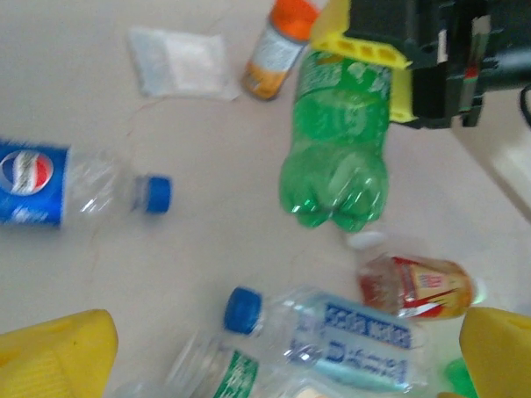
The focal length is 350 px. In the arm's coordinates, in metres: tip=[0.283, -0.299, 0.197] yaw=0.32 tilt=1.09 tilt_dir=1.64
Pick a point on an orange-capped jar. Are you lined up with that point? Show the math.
Orange-capped jar: at (279, 45)
Spot straight below the gripper: (181, 381)
Gap right in the image ≈ 0.044 m
Gap up in the image ≈ 0.304 m
Image right, in the arm's axes = (cos(yaw), sin(yaw)) = (cos(0.32), sin(0.32)) = (0.949, 0.315)
Image up, in the arm's axes = (-sin(yaw), cos(yaw)) = (-0.315, 0.949)
Move = gap right · image right + gap up · image up = 0.044 · (0.949, 0.315) + 0.304 · (-0.315, 0.949) = (-0.054, 0.302) m
Goal = tip + move = (0.283, -0.299) + (-0.054, 0.302) = (0.229, 0.003) m
Length of the move = √((-0.054)² + 0.302²) = 0.307 m
Lined up (within 0.02 m)? 0.307 ≥ 0.02, so no
